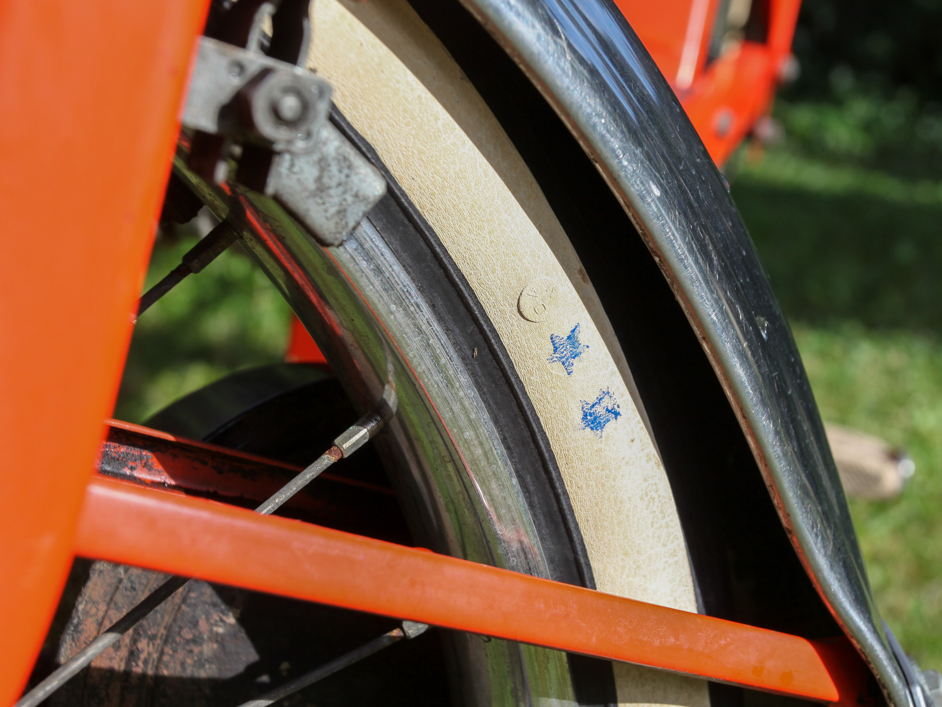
Question: The metal clamp at (284, 132) — depth? (Unit: m) Roughly is fine.
Answer: 0.30 m

Question: how wide is the metal clamp at (284, 132), more than 0.01 m? True or false?
Answer: True

Question: If I drew a straight line from the metal spoke at (174, 584) to the metal clamp at (284, 132), how long would it be? (Unit: m) Roughly is fine.
Answer: 0.17 m

Question: Which is nearest the camera out of the orange painted tube at (454, 593) and the metal spoke at (174, 584)?
Answer: The orange painted tube

Question: How long is the metal clamp at (284, 132) physically? (Unit: m) Roughly is fine.
Answer: 0.05 m

